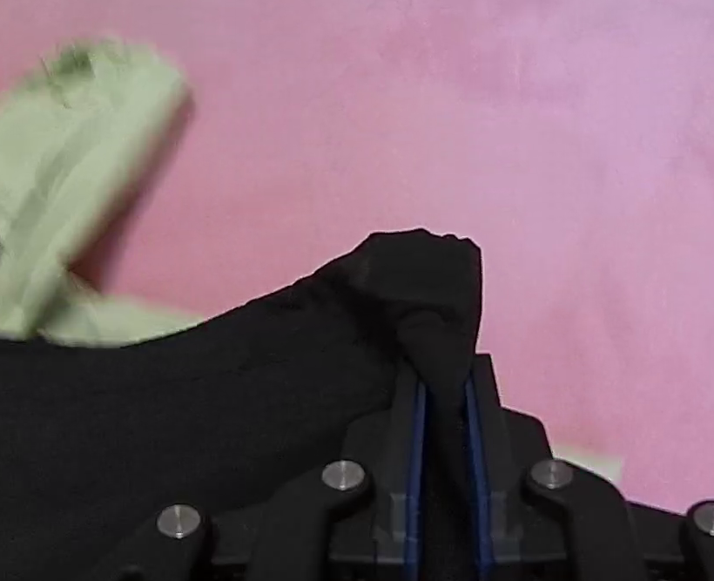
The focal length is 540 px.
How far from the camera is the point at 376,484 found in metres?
0.079

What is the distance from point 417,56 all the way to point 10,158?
291 millimetres

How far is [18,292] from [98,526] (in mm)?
130

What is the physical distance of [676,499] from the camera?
15.9 cm

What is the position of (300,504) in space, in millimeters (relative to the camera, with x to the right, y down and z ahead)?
(-9, 32, 74)

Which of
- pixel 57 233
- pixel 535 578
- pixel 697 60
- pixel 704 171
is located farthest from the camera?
pixel 697 60

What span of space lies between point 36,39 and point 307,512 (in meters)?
0.632

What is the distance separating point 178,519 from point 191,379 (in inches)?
3.59

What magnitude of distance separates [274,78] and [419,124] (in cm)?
12.0

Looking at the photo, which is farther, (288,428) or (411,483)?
(288,428)

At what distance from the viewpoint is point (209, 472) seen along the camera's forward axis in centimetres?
13.8

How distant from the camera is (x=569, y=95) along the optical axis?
322 mm

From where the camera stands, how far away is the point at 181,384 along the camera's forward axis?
158 mm

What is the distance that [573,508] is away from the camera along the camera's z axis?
67 mm

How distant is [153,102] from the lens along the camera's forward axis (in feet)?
0.938

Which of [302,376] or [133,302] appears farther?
[133,302]

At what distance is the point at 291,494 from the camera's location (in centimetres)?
7.6

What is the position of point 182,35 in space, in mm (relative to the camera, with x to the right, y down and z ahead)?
(-167, -224, 428)

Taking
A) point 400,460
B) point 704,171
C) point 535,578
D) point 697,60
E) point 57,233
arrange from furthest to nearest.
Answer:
point 697,60
point 704,171
point 57,233
point 400,460
point 535,578

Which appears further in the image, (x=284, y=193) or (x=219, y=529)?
(x=284, y=193)

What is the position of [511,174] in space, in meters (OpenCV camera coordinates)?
(0.083, -0.063, 0.276)

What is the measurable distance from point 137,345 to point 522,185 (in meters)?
0.204

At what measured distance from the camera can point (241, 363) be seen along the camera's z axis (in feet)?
0.531
